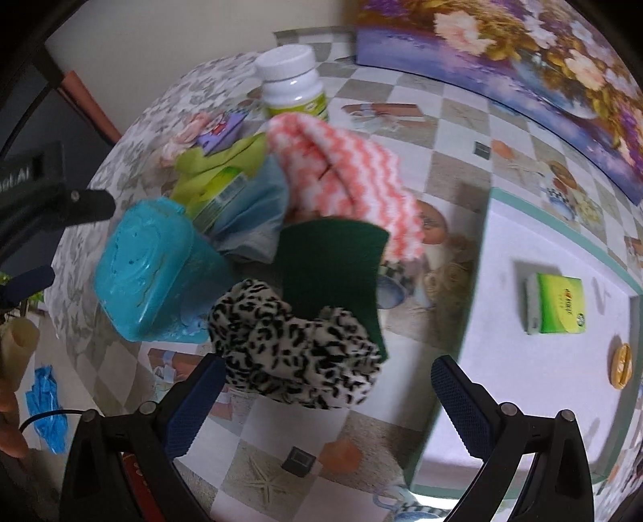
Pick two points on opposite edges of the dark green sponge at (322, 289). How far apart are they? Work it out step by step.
Actual size ≈ 5.9 cm
Opposite edges: (282, 289), (376, 289)
Size in the image = 376 - 282 = 94 px
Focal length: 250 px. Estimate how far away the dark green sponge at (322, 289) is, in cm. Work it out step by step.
Depth = focal length * actual size / size in the image = 250 * 5.9 / 94 = 15.7 cm
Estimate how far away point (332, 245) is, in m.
0.156
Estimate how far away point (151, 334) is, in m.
0.116
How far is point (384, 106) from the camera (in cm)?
23.6
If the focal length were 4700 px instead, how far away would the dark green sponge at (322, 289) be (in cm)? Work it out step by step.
Depth = focal length * actual size / size in the image = 4700 * 5.9 / 94 = 295.0 cm
